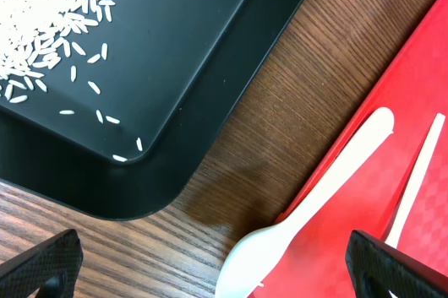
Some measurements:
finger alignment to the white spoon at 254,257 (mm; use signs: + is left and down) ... [-21, 46]
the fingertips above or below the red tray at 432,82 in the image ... below
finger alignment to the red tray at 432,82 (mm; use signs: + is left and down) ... [-151, -29]
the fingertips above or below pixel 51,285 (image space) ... above
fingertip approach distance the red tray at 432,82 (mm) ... 120
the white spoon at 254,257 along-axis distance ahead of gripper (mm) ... 36
